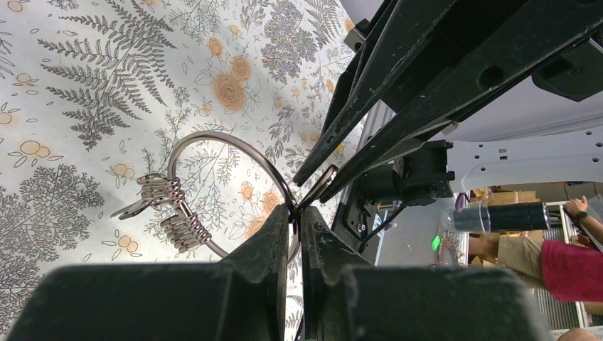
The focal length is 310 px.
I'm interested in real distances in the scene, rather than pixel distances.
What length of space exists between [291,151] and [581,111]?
644 millimetres

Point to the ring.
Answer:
(207,133)

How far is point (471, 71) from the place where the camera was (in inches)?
4.35

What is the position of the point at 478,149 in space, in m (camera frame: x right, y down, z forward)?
(0.238, -0.033, 0.411)

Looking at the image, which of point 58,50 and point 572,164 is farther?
point 572,164

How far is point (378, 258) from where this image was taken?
0.53 metres

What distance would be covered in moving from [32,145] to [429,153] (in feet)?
1.43

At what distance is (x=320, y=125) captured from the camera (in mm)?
480

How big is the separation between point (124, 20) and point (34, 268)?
0.731ft

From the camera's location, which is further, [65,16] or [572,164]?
[572,164]

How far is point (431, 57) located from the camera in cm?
14.3

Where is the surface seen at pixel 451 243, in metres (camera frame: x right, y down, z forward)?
(0.392, 0.183, 0.800)

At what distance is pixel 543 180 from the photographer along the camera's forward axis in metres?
0.38

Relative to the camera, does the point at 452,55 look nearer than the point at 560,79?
Yes

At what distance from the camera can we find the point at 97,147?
250 mm

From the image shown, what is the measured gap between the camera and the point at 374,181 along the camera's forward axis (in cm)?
50.6

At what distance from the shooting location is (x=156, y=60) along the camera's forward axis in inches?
11.86

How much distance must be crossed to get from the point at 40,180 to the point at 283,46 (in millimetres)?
339
